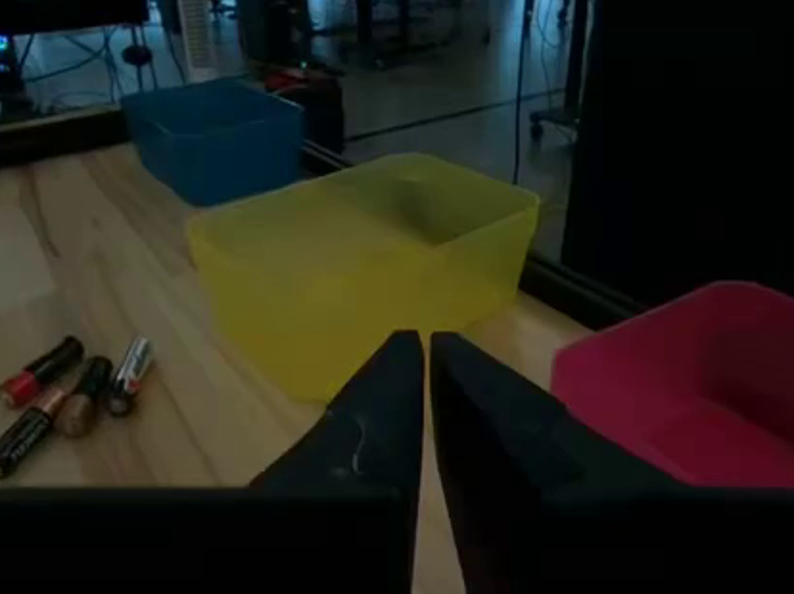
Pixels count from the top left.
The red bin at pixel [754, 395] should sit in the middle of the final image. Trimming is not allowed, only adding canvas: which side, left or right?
right
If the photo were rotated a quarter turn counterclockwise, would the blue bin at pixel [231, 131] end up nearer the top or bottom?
bottom
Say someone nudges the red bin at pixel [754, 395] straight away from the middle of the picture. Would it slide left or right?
right
